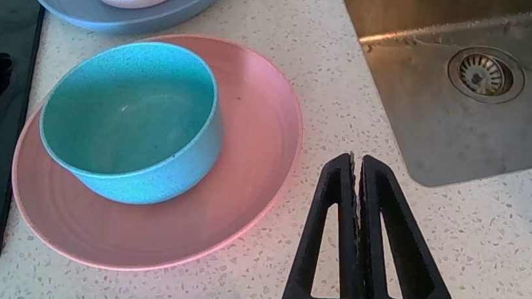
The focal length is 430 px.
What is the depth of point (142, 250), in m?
0.284
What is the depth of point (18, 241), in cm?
29.6
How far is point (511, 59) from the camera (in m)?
0.695
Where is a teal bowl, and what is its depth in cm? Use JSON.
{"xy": [132, 128], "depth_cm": 32.7}
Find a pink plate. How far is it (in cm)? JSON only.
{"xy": [117, 236], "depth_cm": 29.2}
